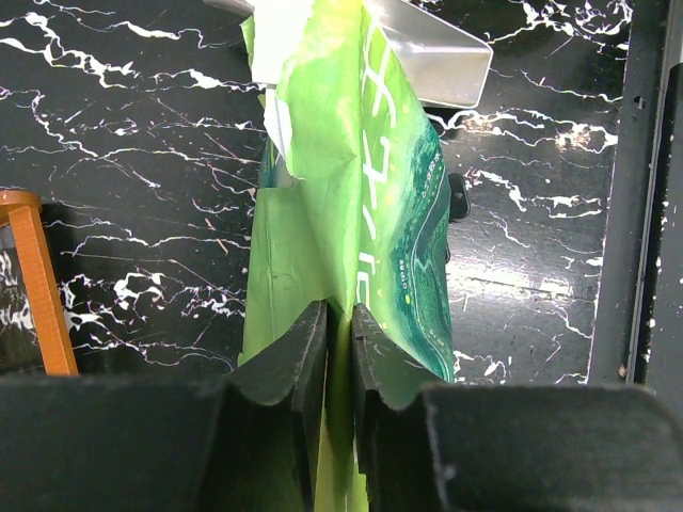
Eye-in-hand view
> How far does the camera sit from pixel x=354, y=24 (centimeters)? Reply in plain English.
Estimated at 14.1cm.
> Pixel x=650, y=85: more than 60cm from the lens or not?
No
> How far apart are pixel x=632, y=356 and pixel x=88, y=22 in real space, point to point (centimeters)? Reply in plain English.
My estimate is 54.6cm.
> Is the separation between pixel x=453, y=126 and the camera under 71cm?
Yes
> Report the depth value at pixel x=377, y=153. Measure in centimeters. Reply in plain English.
Pixel x=377, y=153 sits about 17.0cm away.
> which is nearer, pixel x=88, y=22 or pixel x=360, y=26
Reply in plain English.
Pixel x=360, y=26 is closer to the camera.
